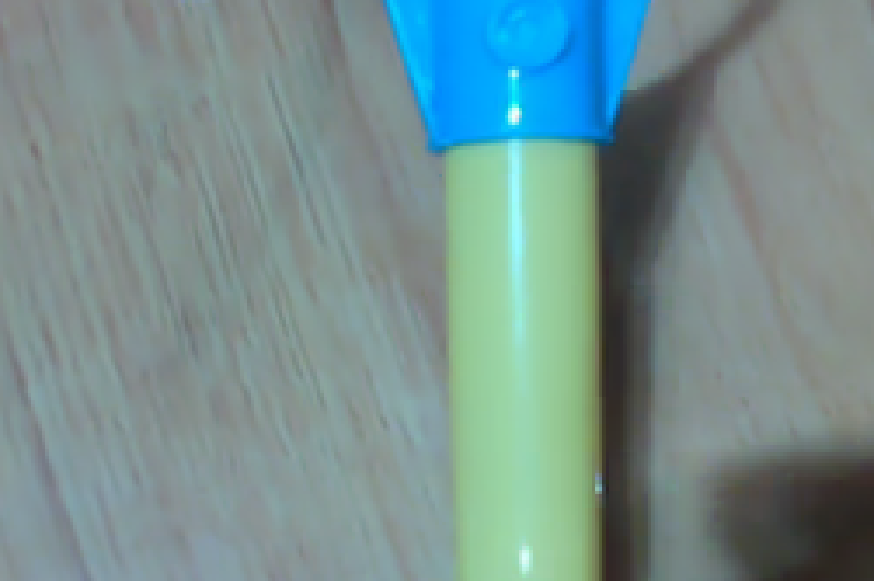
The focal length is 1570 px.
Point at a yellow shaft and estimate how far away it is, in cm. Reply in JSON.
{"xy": [520, 182], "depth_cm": 17.1}
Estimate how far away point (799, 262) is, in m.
0.29
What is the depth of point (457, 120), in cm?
17.4
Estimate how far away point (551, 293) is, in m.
0.17
